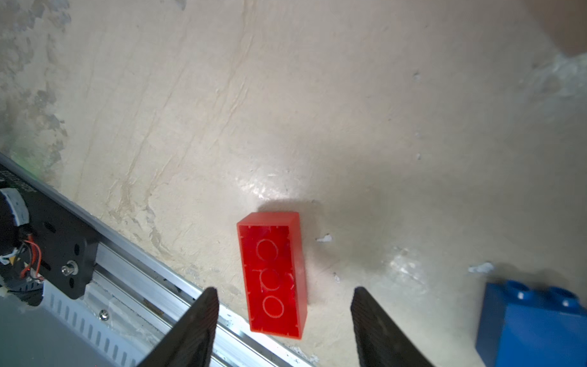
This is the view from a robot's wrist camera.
- Depth reading at the rail @ (x=140, y=272) (m)?
- approximately 0.179 m
- What is the distance between the camera and pixel (x=77, y=357) (m)?
- approximately 0.215 m
- Please estimate how far the upturned red brick @ (x=272, y=256) lies from the rail @ (x=140, y=272). I need it in m.
- approximately 0.137 m
